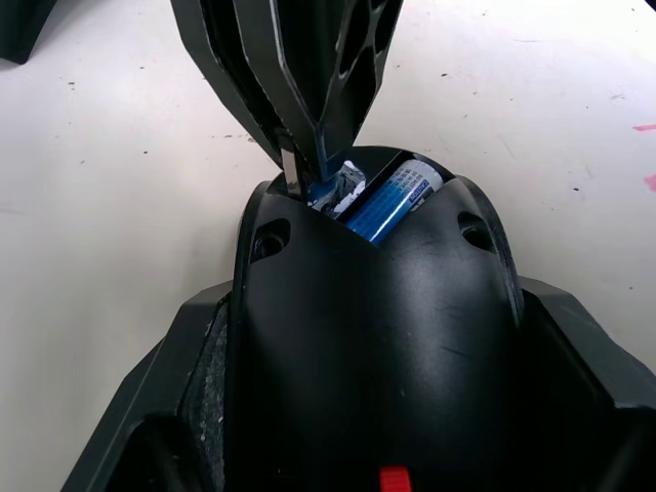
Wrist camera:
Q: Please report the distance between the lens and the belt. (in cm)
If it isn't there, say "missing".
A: missing
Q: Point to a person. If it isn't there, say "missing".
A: missing
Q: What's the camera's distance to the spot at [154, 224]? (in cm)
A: 12.4 centimeters
